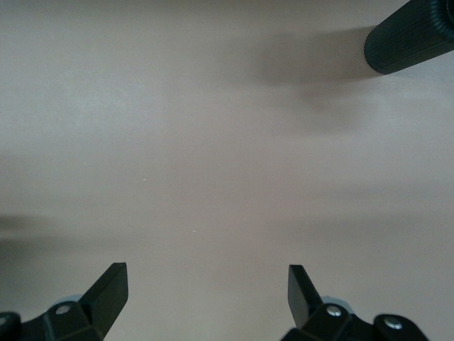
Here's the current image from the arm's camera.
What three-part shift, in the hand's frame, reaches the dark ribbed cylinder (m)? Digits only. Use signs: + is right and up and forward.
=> +0.276, +0.225, +0.241
